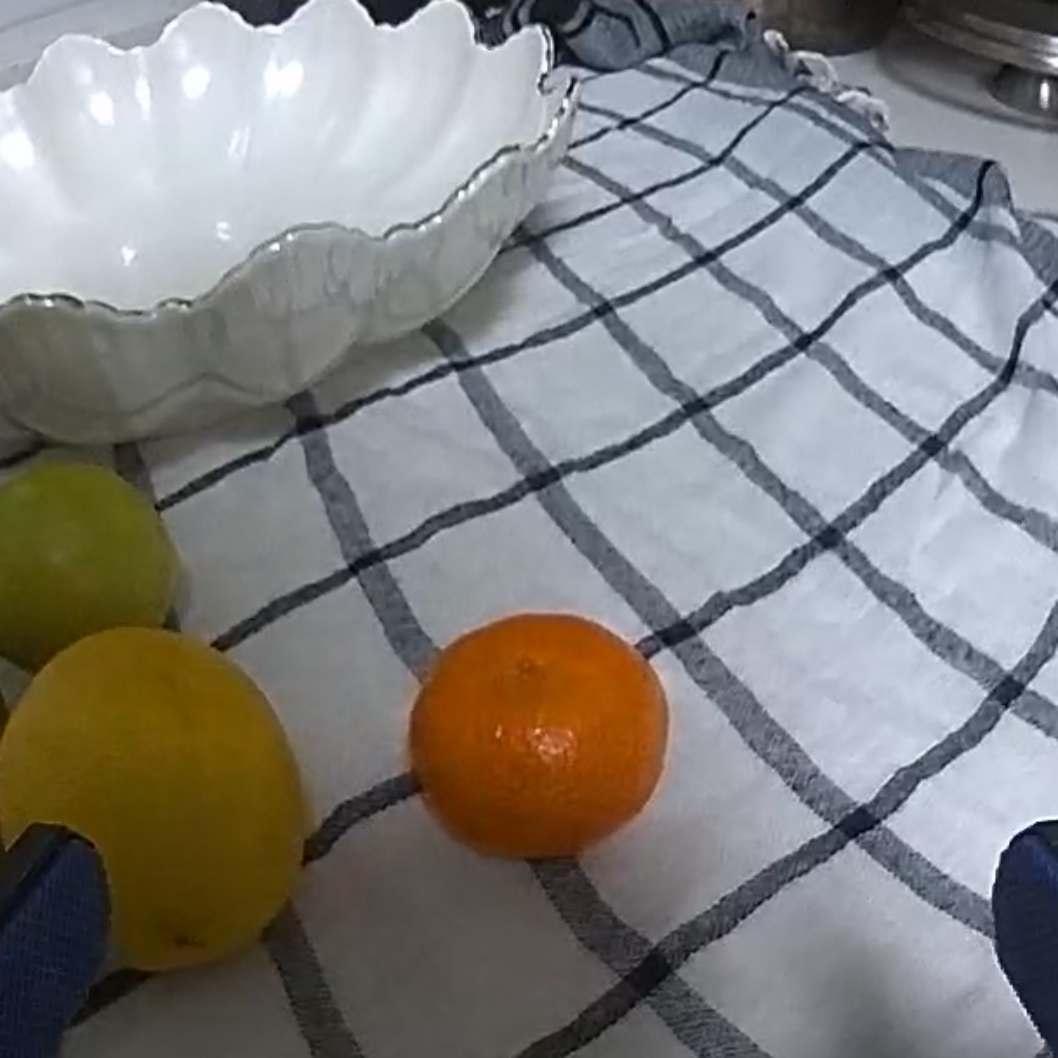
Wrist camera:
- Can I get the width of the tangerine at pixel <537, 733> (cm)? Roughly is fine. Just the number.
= 5
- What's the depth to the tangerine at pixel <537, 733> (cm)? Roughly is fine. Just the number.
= 18
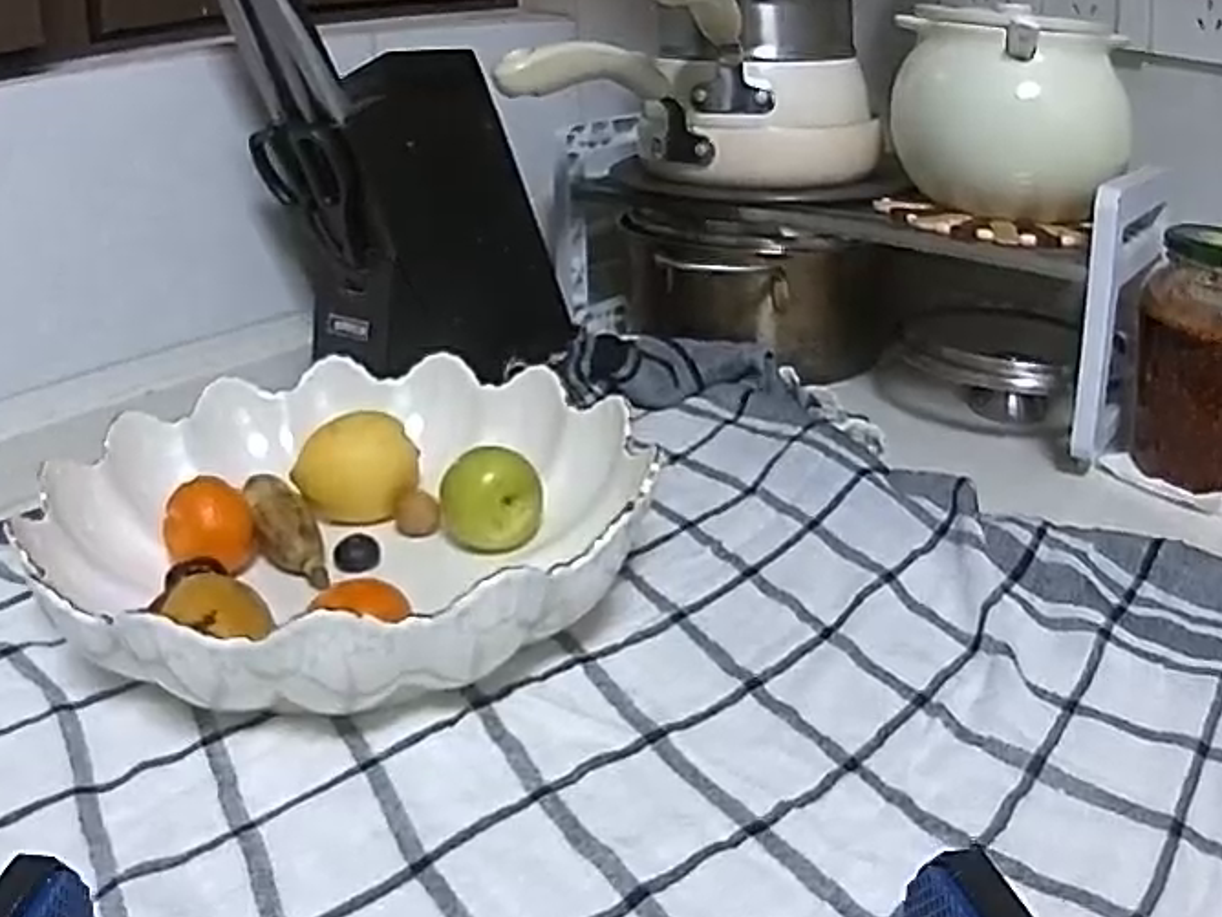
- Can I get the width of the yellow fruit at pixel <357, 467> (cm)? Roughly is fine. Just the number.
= 6
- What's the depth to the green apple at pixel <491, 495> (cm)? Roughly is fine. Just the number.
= 52
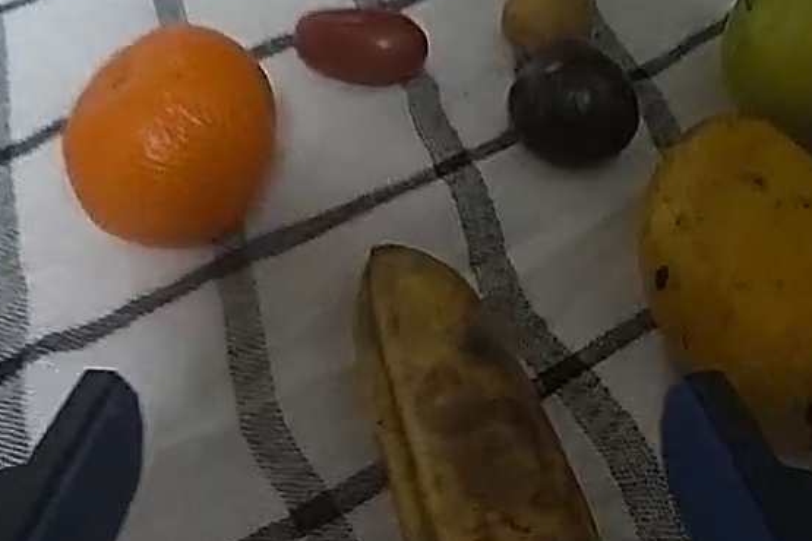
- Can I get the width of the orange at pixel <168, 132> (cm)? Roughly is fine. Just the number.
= 4
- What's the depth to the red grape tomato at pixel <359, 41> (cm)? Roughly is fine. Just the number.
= 22
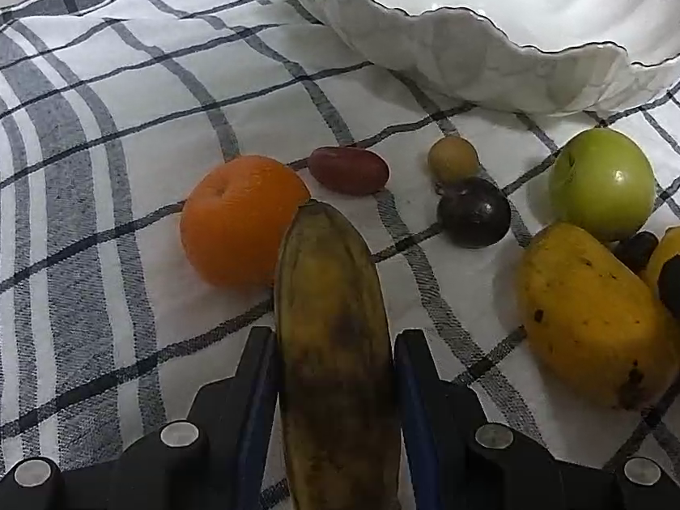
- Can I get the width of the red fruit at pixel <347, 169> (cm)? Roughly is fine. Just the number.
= 2
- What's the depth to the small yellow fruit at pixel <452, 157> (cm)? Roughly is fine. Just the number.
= 21
